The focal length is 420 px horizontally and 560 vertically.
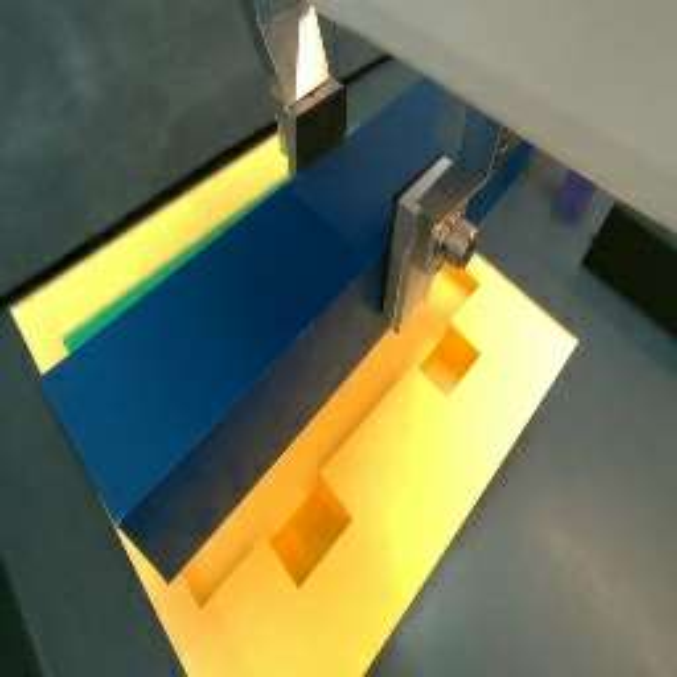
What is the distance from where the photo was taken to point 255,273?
0.367 feet

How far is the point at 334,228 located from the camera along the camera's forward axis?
0.12 meters

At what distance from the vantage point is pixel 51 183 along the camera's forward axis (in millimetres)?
308

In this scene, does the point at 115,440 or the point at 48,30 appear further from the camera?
the point at 48,30

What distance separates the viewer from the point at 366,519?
18.8 centimetres

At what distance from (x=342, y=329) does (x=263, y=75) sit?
34.1cm

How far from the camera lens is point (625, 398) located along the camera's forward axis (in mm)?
285

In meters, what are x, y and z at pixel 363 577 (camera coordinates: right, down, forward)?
(0.014, 0.076, 0.177)

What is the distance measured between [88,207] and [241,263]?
0.28 meters

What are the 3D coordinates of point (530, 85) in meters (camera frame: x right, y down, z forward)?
(0.025, -0.024, 0.052)

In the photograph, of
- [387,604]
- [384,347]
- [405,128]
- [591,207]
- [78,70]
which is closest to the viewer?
[405,128]

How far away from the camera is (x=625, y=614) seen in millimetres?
223

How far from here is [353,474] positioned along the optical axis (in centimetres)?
19.8

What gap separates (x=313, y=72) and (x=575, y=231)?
31.8 centimetres

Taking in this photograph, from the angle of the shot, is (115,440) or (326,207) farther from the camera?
(326,207)

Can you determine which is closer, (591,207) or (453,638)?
(453,638)

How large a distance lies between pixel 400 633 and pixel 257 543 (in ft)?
0.30

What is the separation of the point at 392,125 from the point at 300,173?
39mm

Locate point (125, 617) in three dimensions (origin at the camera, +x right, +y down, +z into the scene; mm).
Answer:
(-107, 108, 214)

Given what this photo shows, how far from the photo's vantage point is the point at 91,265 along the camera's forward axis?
9.74 inches

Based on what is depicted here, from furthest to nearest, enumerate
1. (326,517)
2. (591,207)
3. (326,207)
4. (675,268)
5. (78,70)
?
1. (591,207)
2. (78,70)
3. (675,268)
4. (326,517)
5. (326,207)

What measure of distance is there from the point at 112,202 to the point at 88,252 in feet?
0.12

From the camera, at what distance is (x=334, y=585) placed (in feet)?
0.57
